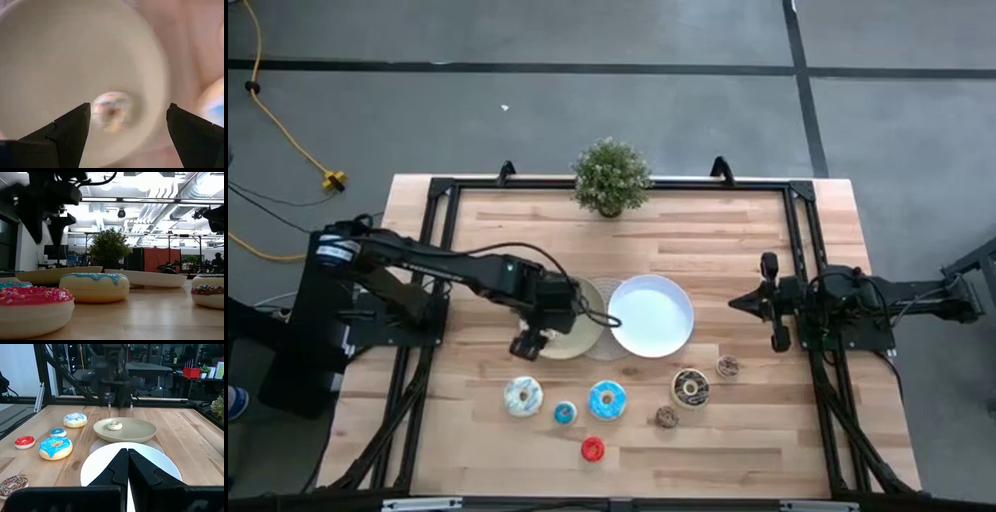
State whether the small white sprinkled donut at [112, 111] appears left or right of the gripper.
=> Left for the small white sprinkled donut at [112, 111].
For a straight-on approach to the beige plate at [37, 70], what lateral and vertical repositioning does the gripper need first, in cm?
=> About 10.5 cm left and 1.2 cm up.
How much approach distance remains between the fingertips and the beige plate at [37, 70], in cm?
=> 7.6 cm or so.
